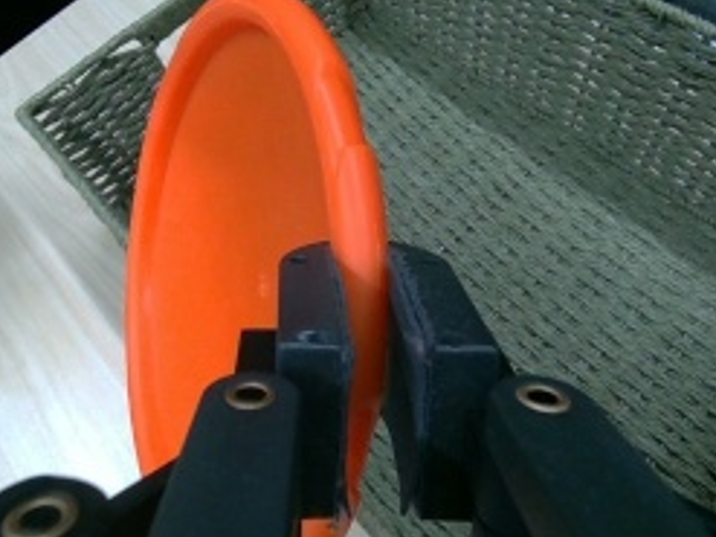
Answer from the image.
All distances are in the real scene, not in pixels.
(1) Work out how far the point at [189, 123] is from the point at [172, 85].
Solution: The distance is about 1.4 centimetres.
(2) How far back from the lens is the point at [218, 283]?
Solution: 21.5 centimetres or so.
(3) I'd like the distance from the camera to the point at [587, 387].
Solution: It's 34.8 centimetres away.
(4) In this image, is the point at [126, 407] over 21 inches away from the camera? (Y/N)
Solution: N
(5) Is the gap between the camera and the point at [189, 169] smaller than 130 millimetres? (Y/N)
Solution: N
